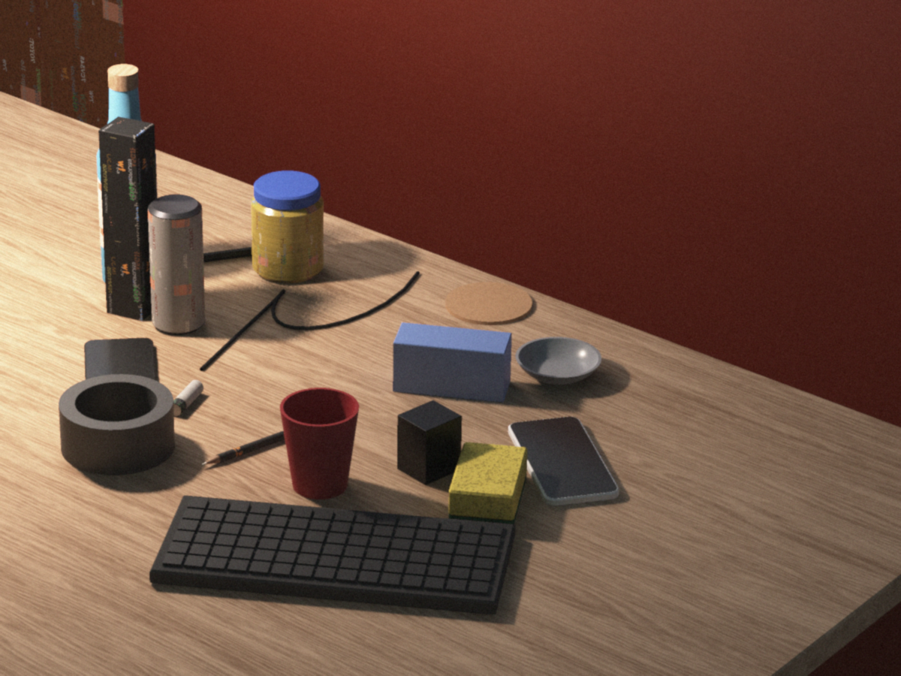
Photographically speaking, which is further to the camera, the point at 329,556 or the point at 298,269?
the point at 298,269

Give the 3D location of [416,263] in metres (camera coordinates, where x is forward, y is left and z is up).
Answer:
(3.122, 0.036, 0.078)

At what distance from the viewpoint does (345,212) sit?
11.765 feet

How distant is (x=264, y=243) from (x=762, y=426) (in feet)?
1.86

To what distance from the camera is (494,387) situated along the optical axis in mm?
2853

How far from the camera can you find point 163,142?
3.75m

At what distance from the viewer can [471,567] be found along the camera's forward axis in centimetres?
257.1

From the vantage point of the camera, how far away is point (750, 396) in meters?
2.88

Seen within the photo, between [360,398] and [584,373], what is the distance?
21.8cm

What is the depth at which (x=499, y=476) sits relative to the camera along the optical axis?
8.768 feet

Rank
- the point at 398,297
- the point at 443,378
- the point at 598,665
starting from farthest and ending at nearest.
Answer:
the point at 398,297 → the point at 443,378 → the point at 598,665

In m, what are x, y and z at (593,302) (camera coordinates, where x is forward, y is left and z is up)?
(3.379, -0.162, 0.040)

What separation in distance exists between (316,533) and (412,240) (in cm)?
96.5

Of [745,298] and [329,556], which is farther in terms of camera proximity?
[745,298]

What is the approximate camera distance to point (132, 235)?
295.5 cm

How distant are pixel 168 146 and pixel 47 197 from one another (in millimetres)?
510

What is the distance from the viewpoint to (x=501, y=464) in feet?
8.83
